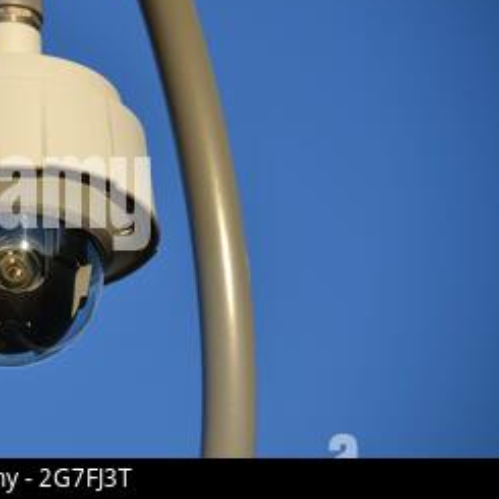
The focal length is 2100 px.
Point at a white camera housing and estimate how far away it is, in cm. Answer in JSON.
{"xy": [11, 194], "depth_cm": 160.3}
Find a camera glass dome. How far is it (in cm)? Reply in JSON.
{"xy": [9, 290], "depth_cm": 161.8}
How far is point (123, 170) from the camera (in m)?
1.622
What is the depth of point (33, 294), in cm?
162.2
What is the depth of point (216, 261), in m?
1.608
